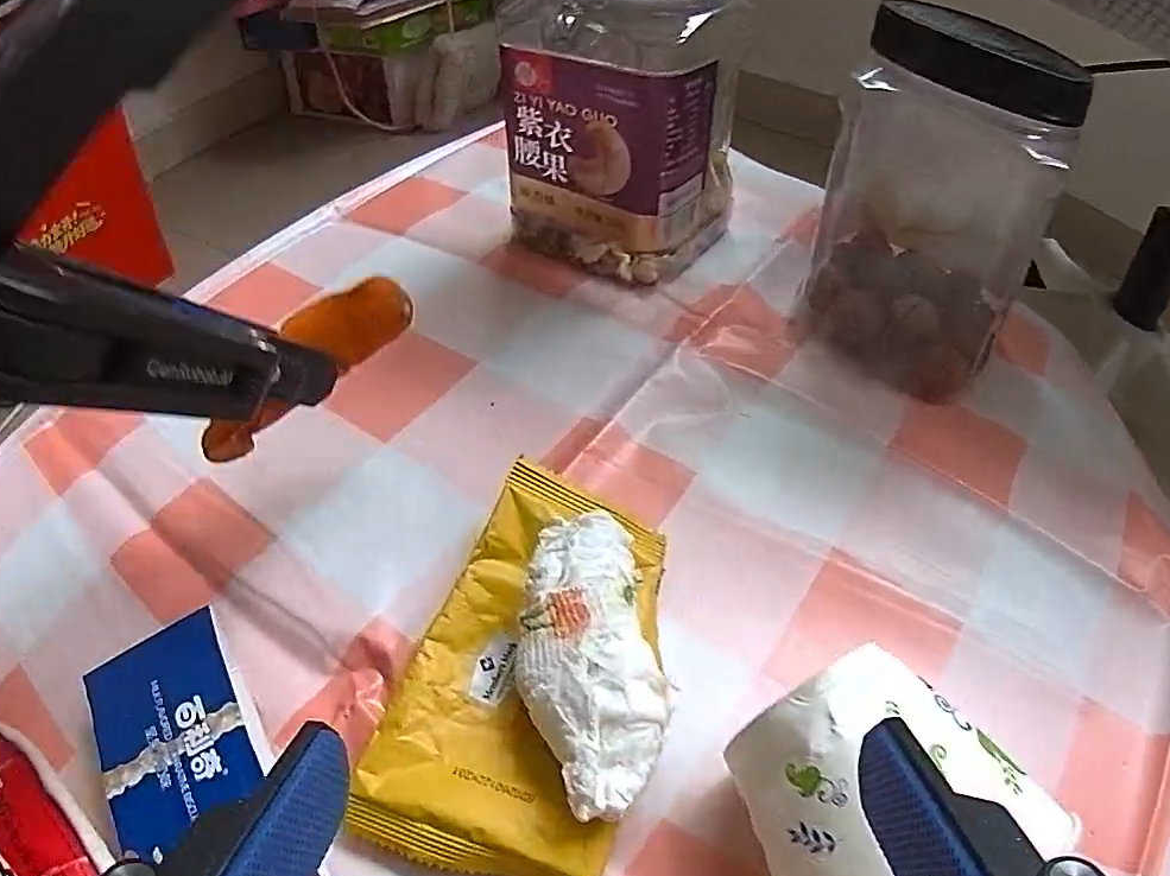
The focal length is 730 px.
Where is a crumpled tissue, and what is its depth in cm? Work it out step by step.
Location: (596, 678)
Edges: (513, 688), (656, 651)
Apparent size = sqrt((656 - 513)**2 + (688 - 651)**2) = 148 px
Actual size ~ 4.2 cm
Distance = focal length * actual size / apparent size = 730 * 4.2 / 148 = 20.7 cm
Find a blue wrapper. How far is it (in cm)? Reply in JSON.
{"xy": [171, 727], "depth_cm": 19.1}
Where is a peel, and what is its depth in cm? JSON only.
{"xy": [361, 315], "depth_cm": 22.6}
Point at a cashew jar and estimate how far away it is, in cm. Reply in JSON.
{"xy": [621, 109], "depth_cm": 26.9}
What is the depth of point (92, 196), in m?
0.660
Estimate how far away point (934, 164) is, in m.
0.236
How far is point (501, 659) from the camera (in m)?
0.224
